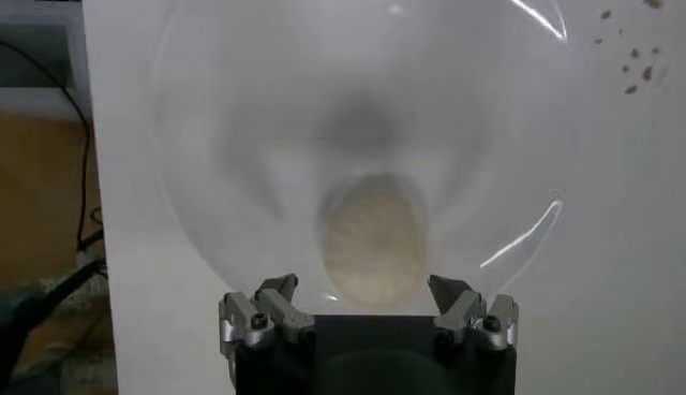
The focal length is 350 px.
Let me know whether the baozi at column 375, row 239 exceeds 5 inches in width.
nope
